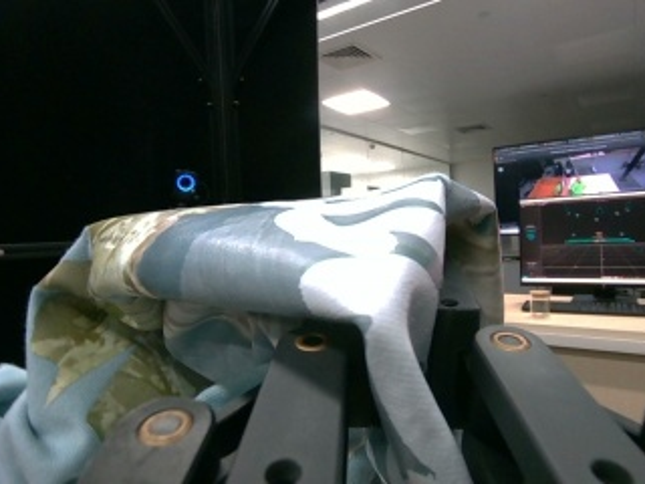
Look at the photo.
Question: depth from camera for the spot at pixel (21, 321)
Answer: About 112.9 centimetres from the camera.

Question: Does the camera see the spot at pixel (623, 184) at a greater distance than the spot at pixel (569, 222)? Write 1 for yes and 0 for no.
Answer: 1

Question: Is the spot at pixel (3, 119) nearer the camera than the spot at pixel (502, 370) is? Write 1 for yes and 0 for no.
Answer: 0

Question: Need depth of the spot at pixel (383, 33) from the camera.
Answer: Around 334.5 centimetres.

